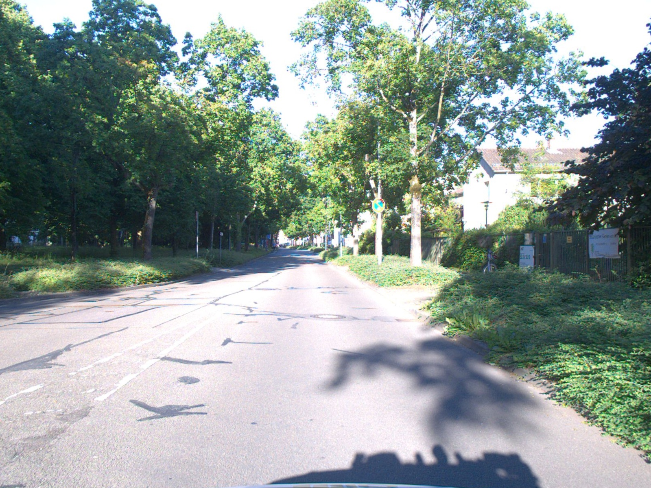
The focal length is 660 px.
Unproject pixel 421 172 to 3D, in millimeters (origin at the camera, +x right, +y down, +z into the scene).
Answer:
(3646, -2594, 25113)

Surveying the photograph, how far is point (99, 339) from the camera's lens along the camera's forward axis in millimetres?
10133

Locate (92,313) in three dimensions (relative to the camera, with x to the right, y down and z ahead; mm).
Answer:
(-5123, 1460, 14346)

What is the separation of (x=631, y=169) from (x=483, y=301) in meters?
5.03

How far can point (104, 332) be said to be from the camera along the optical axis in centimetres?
1107

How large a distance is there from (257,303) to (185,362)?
8.10 m

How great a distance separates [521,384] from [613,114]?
32.8 feet

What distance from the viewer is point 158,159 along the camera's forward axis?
33.5 m

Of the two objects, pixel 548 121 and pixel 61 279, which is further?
pixel 548 121

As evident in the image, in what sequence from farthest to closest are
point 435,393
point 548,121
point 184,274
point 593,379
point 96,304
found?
point 184,274
point 548,121
point 96,304
point 435,393
point 593,379

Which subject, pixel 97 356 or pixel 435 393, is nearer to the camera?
pixel 435 393

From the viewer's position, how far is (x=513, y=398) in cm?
674

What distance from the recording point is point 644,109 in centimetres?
1508

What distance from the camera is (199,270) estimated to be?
108 ft

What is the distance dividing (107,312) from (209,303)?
2.69 meters

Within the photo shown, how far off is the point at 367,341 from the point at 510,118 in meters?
15.1

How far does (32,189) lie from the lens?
1335 inches

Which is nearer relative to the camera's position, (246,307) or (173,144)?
(246,307)

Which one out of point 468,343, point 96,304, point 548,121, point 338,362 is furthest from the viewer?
point 548,121

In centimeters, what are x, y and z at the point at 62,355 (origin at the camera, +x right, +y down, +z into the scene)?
(-357, 144, 884)

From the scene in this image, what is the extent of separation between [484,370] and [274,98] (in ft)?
90.0

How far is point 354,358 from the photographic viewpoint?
29.5 ft

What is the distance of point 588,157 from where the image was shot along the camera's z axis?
16576 millimetres
